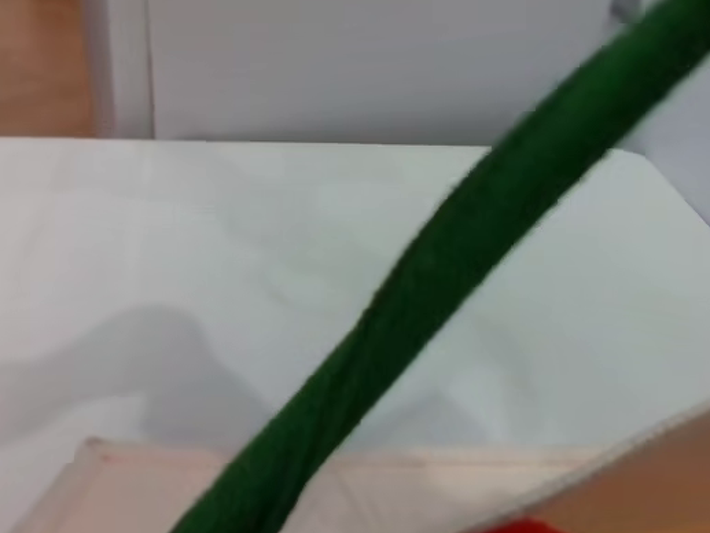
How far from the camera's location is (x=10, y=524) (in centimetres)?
35.4

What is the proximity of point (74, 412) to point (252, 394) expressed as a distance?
0.287 feet

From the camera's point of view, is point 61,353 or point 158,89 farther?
point 158,89

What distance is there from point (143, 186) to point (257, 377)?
229 millimetres

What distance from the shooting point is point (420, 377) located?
0.457m

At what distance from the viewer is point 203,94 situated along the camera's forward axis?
666 mm

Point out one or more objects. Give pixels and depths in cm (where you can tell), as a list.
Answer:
- green strap (448, 293)
- bag (352, 513): 37.2 cm
- white table (172, 265): 52.7 cm
- pale cabinet (379, 33): 66.6 cm

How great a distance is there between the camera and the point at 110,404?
1.374ft

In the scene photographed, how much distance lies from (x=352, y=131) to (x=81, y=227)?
0.254 m

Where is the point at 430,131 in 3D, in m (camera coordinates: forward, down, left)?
(0.725, -0.118, -0.066)

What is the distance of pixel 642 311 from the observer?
0.527m

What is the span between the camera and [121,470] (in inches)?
15.07

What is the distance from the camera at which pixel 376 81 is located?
689 mm

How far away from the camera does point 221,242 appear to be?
0.555 metres

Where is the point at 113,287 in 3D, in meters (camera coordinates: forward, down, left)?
(0.502, 0.013, 0.146)

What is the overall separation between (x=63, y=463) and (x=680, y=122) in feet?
1.738

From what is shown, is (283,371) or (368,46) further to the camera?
(368,46)
